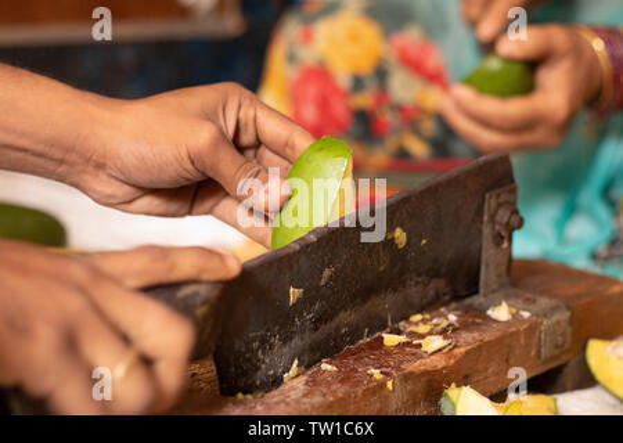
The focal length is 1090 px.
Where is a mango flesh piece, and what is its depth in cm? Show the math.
Position in the image: (489, 407)
Edge pixels: (439, 402), (557, 407)
Apparent size = √((557 − 439)² + (407 − 402)²) = 118 px
True size ≈ 6.2 cm
Depth = focal length × true size / apparent size = 1090 × 6.2 / 118 = 57.3 cm
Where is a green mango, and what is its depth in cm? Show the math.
Position in the image: (314, 191)
Edge pixels: (277, 248), (344, 143)
Apparent size = √((344 − 277)² + (248 − 143)²) = 125 px
True size ≈ 6.8 cm
Depth = focal length × true size / apparent size = 1090 × 6.8 / 125 = 59.3 cm
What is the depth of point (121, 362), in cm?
45.9
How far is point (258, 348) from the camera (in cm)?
55.8
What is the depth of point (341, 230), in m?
0.574
